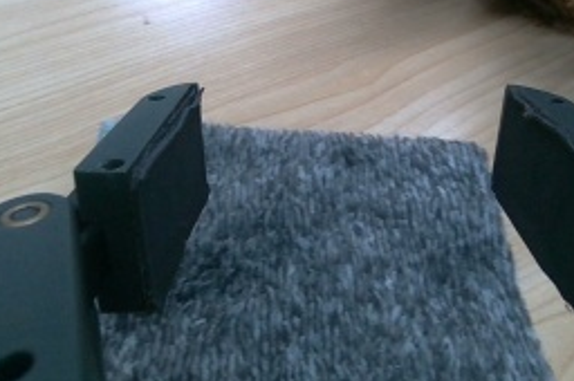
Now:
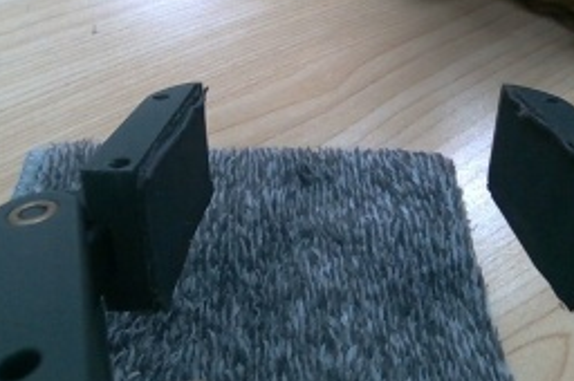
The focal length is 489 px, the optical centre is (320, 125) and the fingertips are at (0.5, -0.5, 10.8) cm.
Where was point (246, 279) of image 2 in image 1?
[300, 243]
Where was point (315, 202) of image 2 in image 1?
[358, 181]
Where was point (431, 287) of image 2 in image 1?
[466, 259]
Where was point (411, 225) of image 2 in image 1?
[448, 203]
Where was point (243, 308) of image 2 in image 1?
[297, 268]
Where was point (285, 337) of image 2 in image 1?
[335, 296]
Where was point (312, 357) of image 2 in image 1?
[360, 314]
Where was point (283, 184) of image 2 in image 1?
[331, 163]
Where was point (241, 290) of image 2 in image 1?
[295, 252]
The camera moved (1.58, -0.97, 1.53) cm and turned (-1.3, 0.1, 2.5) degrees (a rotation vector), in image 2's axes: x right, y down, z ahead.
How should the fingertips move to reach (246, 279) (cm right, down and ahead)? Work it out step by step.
In image 1: (300, 243)
Lens distortion: small
Without the rotation = (300, 243) rotated by (1.3, -0.1, -2.5) degrees = (304, 232)
Shift in x = 304 - 246 = 58 px
Pixels from centre = 304 - 320 = -16 px
Depth = (focal length · move right - pixels from centre · move ahead) / shift = (489 · 1.58 - (-16) · 1.53) / 58 = (772.62 - (-24.48)) / 58 = 797.1 / 58 = 13.7 cm
Right of the camera = (x - centre x) · depth / focal length = (246 - 320) · 13.7 / 489 = -2.1 cm
Down from the camera = (y - centre y) · depth / focal length = (279 - 125) · 13.7 / 489 = 4.3 cm
From the fingertips = (right, down, depth) - fingertips = (-2.1, 4.3, 13.7) - (0.5, -0.5, 10.8) = (-2.6, 4.8, 2.9) cm
Between the fingers? no
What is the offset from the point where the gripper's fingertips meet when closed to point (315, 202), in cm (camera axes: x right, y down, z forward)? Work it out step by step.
In image 1: (358, 181)
Lens distortion: small
Without the rotation = (358, 181) rotated by (1.3, -0.1, -2.5) degrees = (359, 168)
Shift in x = 359 - 315 = 44 px
Pixels from centre = 359 - 320 = 39 px
Depth = (focal length · move right - pixels from centre · move ahead) / shift = (489 · 1.58 - 39 · 1.53) / 44 = (772.62 - 59.67) / 44 = 712.95 / 44 = 16.2 cm
Right of the camera = (x - centre x) · depth / focal length = (315 - 320) · 16.2 / 489 = -0.2 cm
Down from the camera = (y - centre y) · depth / focal length = (202 - 125) · 16.2 / 489 = 2.6 cm
From the fingertips = (right, down, depth) - fingertips = (-0.2, 2.6, 16.2) - (0.5, -0.5, 10.8) = (-0.7, 3.1, 5.4) cm
Between the fingers? no
